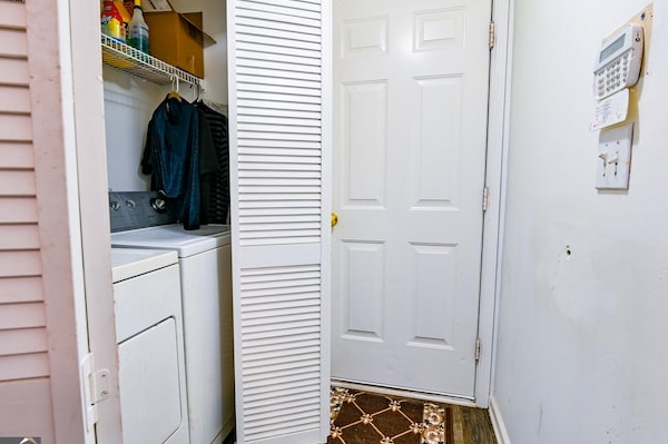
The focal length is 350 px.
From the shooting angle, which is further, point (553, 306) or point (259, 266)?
point (259, 266)

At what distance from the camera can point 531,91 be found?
54.5 inches

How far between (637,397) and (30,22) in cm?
109

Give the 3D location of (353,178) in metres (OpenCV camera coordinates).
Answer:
(0.11, -0.24, 1.93)

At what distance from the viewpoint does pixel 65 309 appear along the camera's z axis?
1.32 feet

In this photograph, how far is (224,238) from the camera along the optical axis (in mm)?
1528

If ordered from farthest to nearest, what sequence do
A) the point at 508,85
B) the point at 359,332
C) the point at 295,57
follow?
1. the point at 359,332
2. the point at 508,85
3. the point at 295,57

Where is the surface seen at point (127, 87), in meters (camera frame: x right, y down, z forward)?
(-1.04, -0.67, 1.72)

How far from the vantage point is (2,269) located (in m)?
0.38

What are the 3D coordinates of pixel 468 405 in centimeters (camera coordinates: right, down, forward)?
(71, 98, 187)

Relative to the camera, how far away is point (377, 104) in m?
1.87

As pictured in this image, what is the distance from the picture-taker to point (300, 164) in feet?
4.80

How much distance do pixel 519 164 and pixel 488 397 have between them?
122 centimetres

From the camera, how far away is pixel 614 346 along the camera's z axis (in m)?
0.75

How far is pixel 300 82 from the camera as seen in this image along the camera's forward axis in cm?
144

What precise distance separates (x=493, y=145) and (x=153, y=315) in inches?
65.7

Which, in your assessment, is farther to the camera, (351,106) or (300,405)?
(351,106)

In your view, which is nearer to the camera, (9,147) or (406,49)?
(9,147)

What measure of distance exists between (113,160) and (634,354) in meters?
1.96

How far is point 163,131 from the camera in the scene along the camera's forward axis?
5.49 feet

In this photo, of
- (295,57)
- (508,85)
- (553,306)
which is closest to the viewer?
(553,306)

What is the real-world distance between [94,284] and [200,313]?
1.01m

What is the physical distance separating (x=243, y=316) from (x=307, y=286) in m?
0.30
